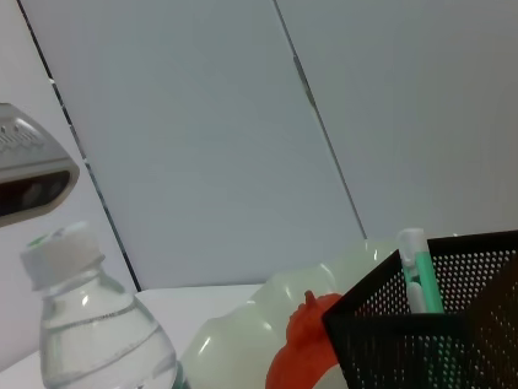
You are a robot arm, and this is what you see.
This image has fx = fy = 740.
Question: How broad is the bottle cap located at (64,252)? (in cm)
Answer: About 2.1 centimeters.

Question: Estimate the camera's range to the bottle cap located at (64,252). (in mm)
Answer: Approximately 330 millimeters.

